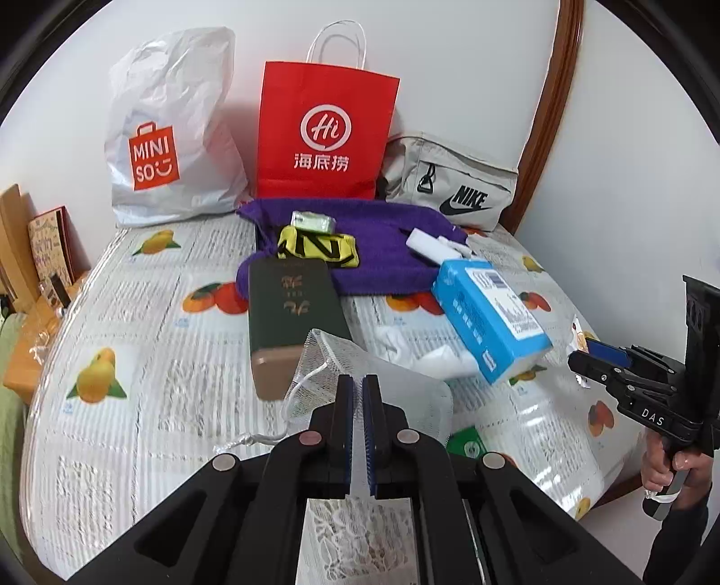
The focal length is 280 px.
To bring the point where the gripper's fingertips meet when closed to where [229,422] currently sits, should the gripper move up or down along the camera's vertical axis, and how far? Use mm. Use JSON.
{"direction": "down", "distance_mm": 56}

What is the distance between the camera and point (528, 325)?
0.275m

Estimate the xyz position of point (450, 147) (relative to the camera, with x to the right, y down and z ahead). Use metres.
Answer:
(0.193, -0.333, 0.464)

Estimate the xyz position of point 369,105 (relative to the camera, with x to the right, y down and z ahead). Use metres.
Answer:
(0.023, -0.349, 0.371)

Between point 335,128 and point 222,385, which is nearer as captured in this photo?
point 222,385

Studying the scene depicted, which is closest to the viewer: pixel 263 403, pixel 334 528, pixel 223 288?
pixel 334 528

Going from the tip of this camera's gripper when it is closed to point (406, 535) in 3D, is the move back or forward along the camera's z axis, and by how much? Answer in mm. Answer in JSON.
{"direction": "forward", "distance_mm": 27}

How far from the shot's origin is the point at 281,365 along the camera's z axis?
7.47 inches

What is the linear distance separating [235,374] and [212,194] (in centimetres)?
31.0

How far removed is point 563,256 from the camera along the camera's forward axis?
59.8 cm

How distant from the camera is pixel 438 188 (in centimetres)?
50.0

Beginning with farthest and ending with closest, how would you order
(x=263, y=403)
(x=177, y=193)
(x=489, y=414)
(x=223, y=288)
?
(x=177, y=193) → (x=223, y=288) → (x=489, y=414) → (x=263, y=403)

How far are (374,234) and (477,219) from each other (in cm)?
28.5

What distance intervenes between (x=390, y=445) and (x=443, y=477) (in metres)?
0.019

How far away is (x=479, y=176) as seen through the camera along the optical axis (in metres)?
0.509

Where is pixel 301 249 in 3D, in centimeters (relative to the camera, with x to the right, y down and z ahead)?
(-6.9, -8.0, 34.3)

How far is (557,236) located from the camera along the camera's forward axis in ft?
1.997

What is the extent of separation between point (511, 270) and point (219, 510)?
575 mm

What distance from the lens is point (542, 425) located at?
0.808 feet

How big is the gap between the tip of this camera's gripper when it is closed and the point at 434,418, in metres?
0.071

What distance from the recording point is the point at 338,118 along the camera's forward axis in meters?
0.379

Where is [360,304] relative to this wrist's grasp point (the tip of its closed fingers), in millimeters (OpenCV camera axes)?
(6, -44, 197)

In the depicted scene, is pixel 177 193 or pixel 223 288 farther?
pixel 177 193

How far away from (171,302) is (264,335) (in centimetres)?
16.8

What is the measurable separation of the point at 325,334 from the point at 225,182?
1.243 ft

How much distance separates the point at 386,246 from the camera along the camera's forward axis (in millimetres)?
430
